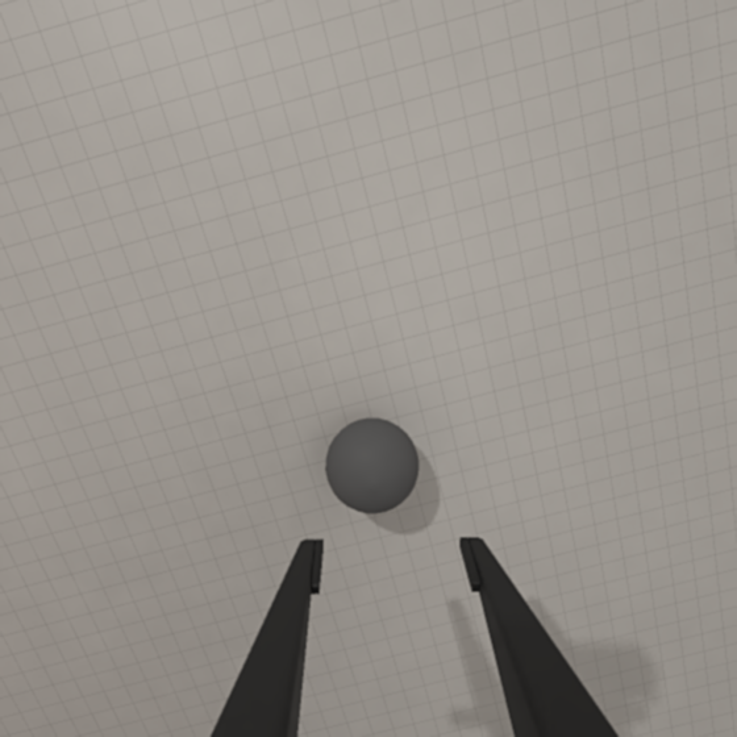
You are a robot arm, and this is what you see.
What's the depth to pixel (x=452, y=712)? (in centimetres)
35.0 centimetres, roughly.
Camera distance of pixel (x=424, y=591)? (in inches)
I'd estimate 12.8 inches.
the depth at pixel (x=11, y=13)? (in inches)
I'd say 9.4 inches.
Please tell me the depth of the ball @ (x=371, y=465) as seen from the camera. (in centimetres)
24.5 centimetres from the camera.
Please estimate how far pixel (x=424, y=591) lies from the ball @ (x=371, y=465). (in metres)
0.142 metres
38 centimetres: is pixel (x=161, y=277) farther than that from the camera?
nope
